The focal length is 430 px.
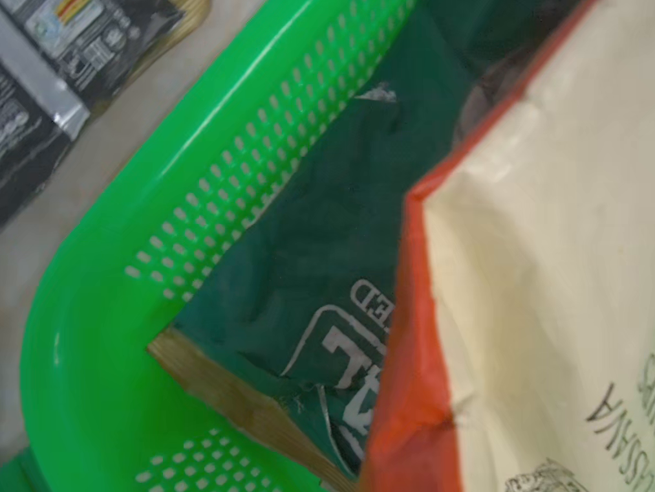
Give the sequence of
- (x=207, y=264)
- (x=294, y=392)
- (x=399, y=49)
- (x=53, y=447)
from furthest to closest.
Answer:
(x=399, y=49)
(x=207, y=264)
(x=294, y=392)
(x=53, y=447)

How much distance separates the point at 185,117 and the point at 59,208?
0.144m

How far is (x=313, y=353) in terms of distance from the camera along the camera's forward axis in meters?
0.175

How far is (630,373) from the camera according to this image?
11.3cm

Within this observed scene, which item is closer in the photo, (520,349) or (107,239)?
(520,349)

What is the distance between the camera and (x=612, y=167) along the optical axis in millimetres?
102

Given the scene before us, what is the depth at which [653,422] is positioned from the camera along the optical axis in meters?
0.123

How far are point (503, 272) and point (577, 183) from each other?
0.026 meters

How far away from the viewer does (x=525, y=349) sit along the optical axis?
3.77 inches

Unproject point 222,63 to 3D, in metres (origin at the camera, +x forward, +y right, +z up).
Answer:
(0.174, -0.038, 0.061)

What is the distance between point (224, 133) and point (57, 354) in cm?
9.6

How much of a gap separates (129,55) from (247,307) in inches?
6.29

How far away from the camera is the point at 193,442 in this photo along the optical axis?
0.176 m

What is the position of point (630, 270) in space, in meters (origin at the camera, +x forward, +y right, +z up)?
(0.108, 0.077, -0.006)

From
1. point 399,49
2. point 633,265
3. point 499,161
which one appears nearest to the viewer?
point 499,161

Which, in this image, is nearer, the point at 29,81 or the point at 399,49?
the point at 399,49

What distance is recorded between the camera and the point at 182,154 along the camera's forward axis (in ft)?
0.543

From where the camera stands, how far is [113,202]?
162mm

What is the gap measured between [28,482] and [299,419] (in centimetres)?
14.5

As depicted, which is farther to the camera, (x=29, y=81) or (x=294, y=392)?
(x=29, y=81)

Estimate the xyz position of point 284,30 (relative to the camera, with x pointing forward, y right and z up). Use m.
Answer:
(0.176, -0.016, 0.072)

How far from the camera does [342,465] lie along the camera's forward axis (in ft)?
0.563

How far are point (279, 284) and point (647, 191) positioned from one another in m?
0.128
